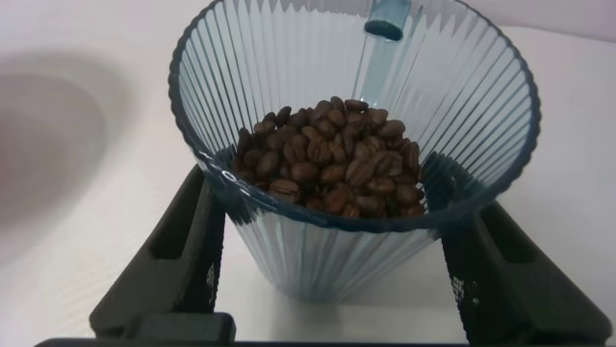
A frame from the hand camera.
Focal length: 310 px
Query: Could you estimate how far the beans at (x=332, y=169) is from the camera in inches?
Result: 4 inches
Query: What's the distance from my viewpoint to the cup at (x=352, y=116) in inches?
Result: 5 inches
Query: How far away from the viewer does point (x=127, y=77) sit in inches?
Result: 9 inches
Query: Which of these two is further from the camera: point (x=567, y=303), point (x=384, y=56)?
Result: Point (x=384, y=56)
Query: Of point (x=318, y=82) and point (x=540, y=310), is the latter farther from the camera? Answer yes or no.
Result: No
